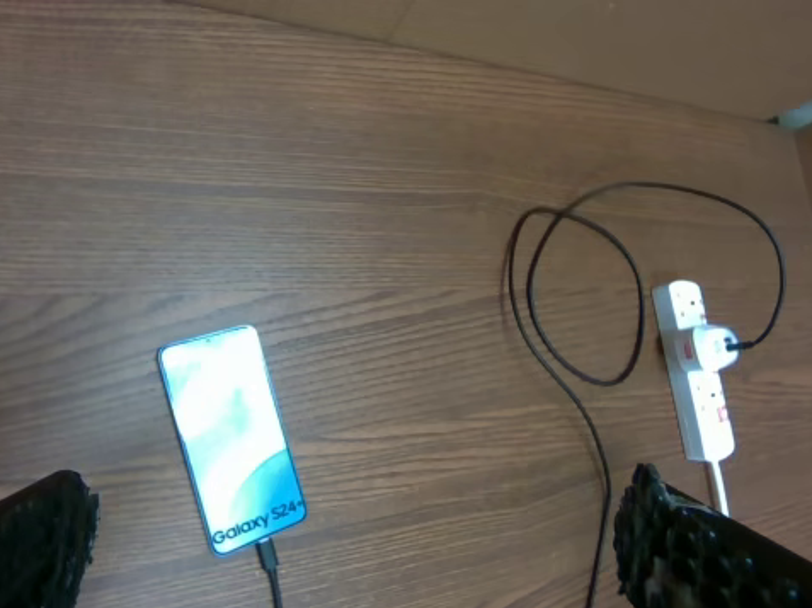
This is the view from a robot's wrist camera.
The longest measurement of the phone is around 156 millimeters.
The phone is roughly 73 millimeters across.
